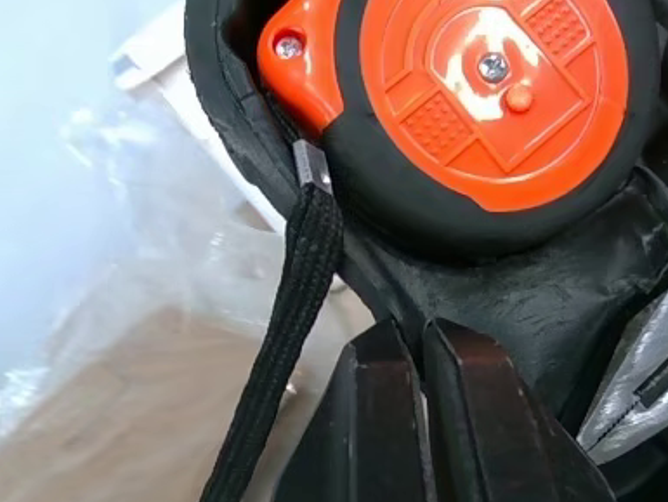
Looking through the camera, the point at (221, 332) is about 0.31 m away.
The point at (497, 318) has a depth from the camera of 0.12 m.
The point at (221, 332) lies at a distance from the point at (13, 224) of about 0.34 m.
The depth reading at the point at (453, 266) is 0.12 m.
